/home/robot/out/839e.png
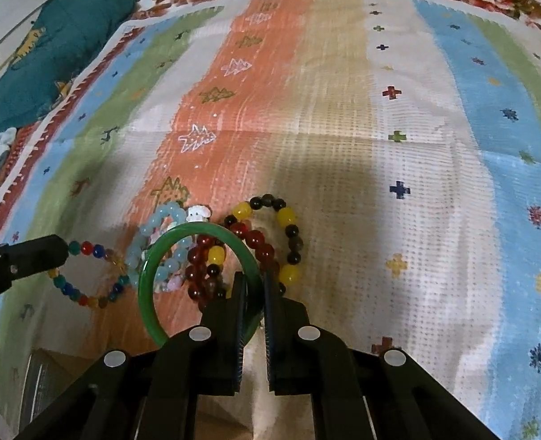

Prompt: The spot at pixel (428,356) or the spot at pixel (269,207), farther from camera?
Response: The spot at pixel (269,207).

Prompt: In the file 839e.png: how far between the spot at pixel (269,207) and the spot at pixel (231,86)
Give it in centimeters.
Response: Roughly 17.5 cm.

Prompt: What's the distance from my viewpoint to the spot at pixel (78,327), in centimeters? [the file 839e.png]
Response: Roughly 18.8 cm.

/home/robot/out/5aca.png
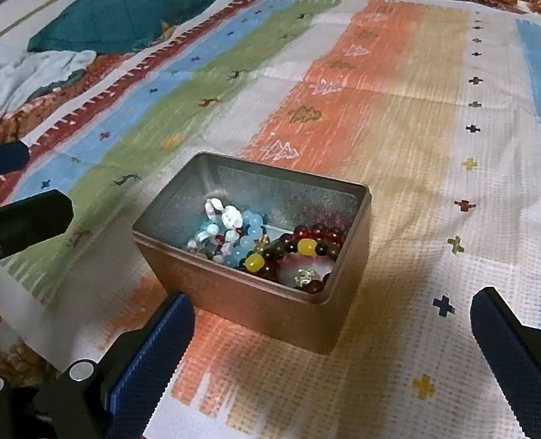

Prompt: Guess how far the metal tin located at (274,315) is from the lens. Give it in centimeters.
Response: Roughly 20.9 cm.

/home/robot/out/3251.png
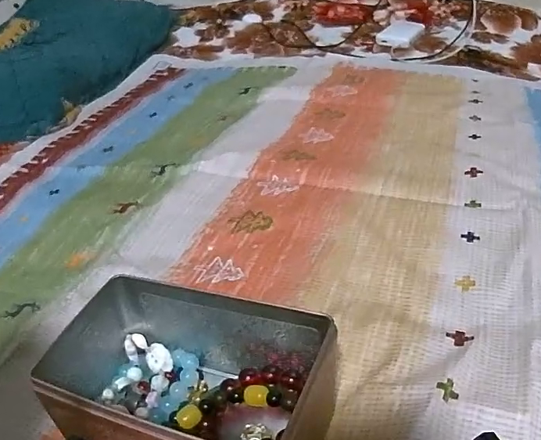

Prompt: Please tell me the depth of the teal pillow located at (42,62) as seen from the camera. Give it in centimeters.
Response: Roughly 80.0 cm.

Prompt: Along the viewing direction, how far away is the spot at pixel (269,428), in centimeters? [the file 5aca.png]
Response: Roughly 19.2 cm.

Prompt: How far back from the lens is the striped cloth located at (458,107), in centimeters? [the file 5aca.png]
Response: Roughly 37.1 cm.

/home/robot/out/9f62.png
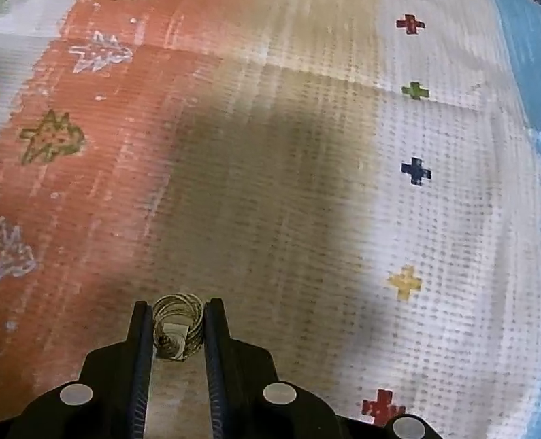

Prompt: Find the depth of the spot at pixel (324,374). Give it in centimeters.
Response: Roughly 16.4 cm.

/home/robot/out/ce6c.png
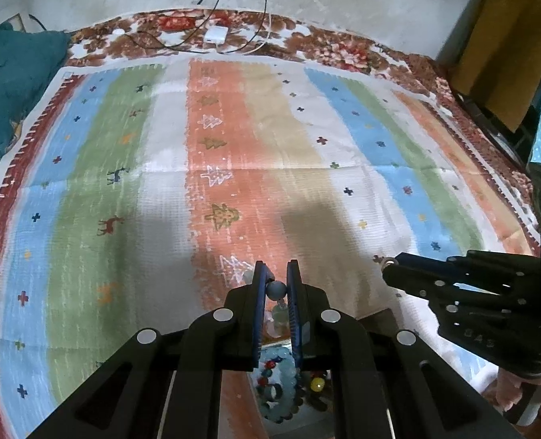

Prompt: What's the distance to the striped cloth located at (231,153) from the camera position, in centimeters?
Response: Roughly 35.6 cm.

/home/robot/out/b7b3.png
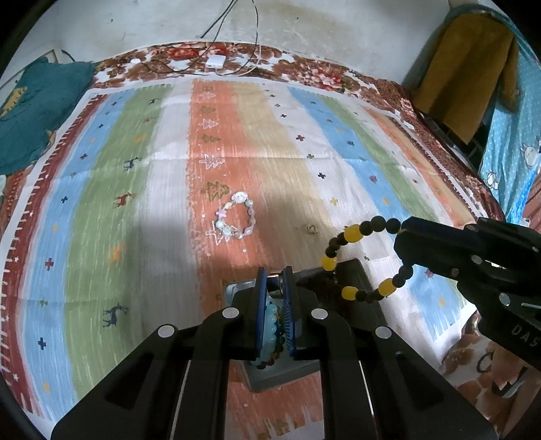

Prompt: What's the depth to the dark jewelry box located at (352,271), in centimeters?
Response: Roughly 20.1 cm.

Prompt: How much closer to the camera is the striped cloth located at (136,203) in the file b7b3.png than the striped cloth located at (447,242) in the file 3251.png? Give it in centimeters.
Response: 13.9 cm.

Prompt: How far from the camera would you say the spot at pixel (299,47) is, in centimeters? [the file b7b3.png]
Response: Roughly 75.4 cm.

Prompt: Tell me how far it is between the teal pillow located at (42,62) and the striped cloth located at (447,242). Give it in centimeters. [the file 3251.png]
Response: Roughly 77.9 cm.

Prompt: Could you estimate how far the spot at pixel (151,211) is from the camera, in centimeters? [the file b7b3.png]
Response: Roughly 24.5 cm.

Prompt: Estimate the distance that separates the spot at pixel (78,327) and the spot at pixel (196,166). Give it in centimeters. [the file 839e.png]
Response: Roughly 18.6 cm.

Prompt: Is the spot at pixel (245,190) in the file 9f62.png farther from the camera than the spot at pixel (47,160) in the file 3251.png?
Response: No.

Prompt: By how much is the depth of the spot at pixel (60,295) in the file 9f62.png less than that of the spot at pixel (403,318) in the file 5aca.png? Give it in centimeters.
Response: 4.6 cm.

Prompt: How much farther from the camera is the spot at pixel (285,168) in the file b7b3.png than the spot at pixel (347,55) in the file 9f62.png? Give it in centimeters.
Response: 11.9 cm.

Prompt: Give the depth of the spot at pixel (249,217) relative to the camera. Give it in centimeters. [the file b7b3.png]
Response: Roughly 28.1 cm.

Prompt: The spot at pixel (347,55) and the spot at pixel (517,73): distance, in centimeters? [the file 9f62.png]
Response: Roughly 12.8 cm.

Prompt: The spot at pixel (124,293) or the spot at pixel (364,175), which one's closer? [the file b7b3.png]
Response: The spot at pixel (124,293).

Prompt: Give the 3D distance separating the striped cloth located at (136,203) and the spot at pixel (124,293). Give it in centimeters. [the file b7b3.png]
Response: Roughly 12.8 cm.

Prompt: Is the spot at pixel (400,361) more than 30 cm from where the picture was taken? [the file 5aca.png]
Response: No.

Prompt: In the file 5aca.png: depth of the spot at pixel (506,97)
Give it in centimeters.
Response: Roughly 37.1 cm.

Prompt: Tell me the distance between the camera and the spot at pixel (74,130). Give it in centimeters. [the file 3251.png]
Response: Roughly 72.4 cm.

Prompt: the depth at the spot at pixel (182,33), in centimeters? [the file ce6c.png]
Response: Roughly 59.2 cm.

